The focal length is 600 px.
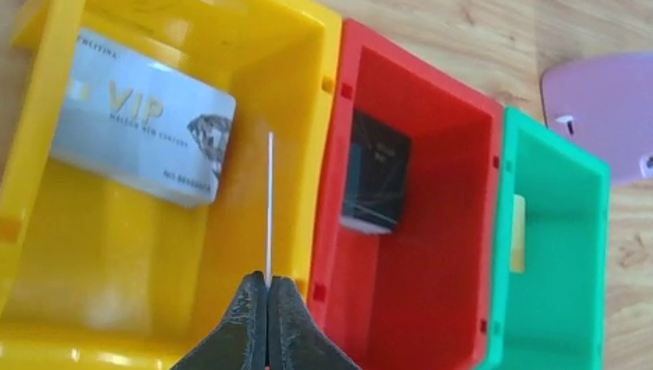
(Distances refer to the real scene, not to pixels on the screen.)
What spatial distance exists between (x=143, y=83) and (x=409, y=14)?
0.226 m

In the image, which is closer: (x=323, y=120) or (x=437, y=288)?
(x=323, y=120)

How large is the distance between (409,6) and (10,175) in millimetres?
319

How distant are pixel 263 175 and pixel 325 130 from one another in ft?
0.120

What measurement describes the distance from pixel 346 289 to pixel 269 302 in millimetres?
237

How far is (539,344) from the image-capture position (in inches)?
16.27

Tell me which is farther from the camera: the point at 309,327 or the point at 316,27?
the point at 316,27

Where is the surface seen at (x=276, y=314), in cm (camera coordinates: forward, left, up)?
(11.5, 1.0, -2.5)

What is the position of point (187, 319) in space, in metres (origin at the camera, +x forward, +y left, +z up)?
(0.288, 0.068, -0.066)

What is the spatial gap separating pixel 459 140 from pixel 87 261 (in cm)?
21.3

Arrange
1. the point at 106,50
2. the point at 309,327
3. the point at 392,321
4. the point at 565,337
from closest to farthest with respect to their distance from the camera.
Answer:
the point at 309,327 → the point at 106,50 → the point at 392,321 → the point at 565,337

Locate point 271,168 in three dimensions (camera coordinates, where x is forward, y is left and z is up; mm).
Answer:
(264, 25, 7)

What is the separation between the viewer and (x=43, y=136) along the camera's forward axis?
186 millimetres

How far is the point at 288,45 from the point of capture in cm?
28.3

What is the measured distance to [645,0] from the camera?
0.685m

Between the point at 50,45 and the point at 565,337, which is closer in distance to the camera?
the point at 50,45

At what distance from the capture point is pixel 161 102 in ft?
0.888

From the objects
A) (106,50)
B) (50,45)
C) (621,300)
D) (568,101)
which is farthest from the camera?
(621,300)

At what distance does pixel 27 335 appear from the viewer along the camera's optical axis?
21.1 centimetres

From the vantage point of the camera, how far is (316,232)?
0.254 metres

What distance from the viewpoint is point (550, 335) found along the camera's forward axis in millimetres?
410

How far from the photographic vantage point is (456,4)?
466mm

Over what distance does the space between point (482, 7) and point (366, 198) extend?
22.5 centimetres
